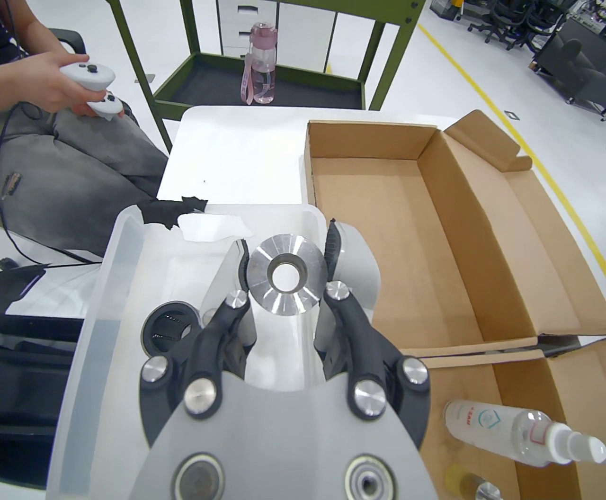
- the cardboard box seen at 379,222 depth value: 335 mm
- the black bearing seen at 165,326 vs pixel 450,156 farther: Pixel 450,156
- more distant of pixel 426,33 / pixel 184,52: Pixel 426,33
